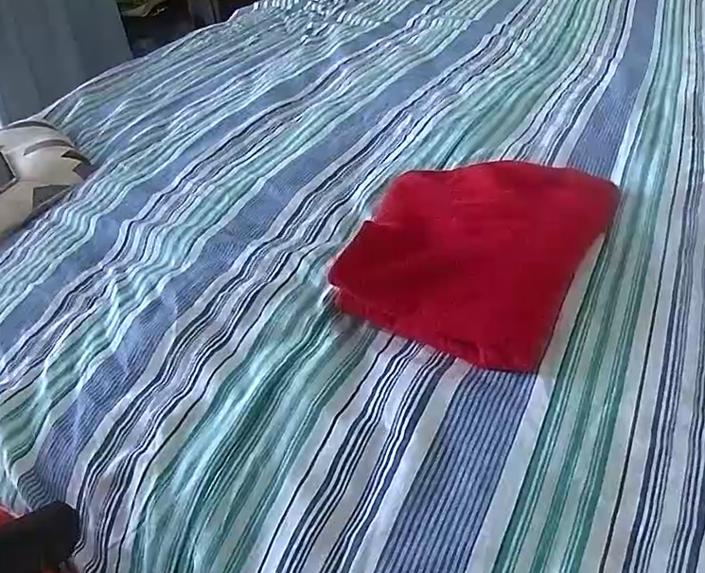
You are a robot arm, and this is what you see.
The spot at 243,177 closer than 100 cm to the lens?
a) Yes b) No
a) Yes
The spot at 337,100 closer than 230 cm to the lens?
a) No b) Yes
b) Yes
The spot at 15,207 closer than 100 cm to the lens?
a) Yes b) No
a) Yes
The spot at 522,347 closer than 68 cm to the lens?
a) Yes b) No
a) Yes
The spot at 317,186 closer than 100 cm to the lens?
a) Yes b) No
a) Yes
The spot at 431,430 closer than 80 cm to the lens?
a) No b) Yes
b) Yes
